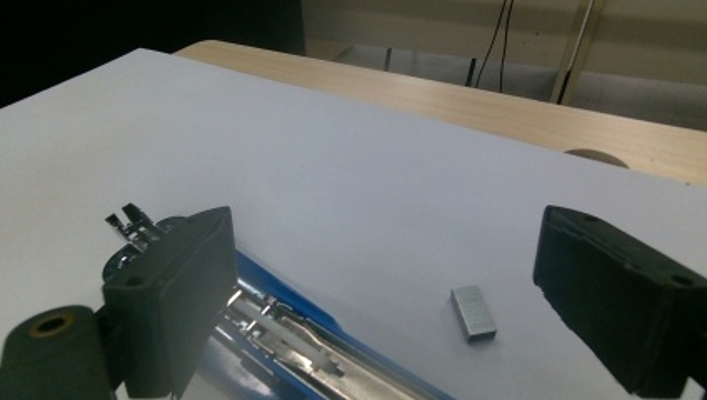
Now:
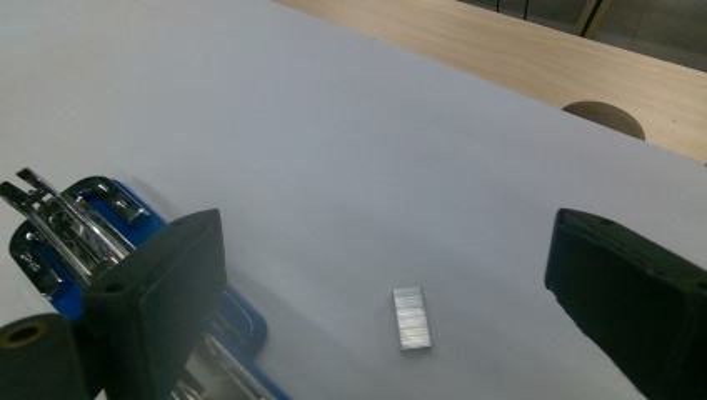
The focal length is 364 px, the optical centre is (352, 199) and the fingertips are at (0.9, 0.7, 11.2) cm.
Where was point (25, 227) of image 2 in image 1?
[122, 252]
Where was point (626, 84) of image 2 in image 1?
[605, 135]
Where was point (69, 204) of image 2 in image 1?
[162, 233]
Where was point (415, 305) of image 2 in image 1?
[474, 300]
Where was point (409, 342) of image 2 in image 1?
[475, 329]
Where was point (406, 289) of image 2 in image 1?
[463, 287]
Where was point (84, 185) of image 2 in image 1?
[167, 223]
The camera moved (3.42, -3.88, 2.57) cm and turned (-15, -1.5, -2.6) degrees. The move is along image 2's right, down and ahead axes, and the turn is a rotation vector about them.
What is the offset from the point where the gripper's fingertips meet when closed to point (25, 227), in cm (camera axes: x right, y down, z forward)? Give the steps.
Match in image 1: (122, 252)
Lens distortion: small
Corrected for the turn = (122, 252) rotated by (15, 1.5, 2.6) degrees = (135, 146)
Disparity in x = 135 - 25 = 110 px
Pixels from centre = 135 - 352 = -217 px
Depth = (focal length * move right - pixels from centre * move ahead) / disparity = (364 * 3.42 - (-217) * 2.57) / 110 = (1244.88 - (-557.69)) / 110 = 1802.57 / 110 = 16.4 cm
Right of the camera ≈ -14.9 cm
Down from the camera ≈ 1.3 cm
Offset = (right, down, depth) - fingertips = (-14.9, 1.3, 16.4) - (0.9, 0.7, 11.2) = (-15.8, 0.6, 5.2) cm
Between the fingers? no
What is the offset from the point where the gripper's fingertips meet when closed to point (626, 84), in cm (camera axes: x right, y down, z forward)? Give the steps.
Match in image 1: (605, 135)
Lens distortion: small
Corrected for the turn = (605, 135) rotated by (15, 1.5, 2.6) degrees = (647, 41)
Disparity in y = 41 - 84 = -43 px
Pixels from centre = 41 - 199 = -158 px
Depth = (focal length * move down - pixels from centre * move ahead) / disparity = (364 * (-3.88) - (-158) * 2.57) / (-43) = (-1412.32 - (-406.06)) / (-43) = -1006.26 / (-43) = 23.4 cm
Right of the camera ≈ 17.8 cm
Down from the camera ≈ -7.5 cm
Offset = (right, down, depth) - fingertips = (17.8, -7.5, 23.4) - (0.9, 0.7, 11.2) = (16.9, -8.2, 12.2) cm
Between the fingers? no
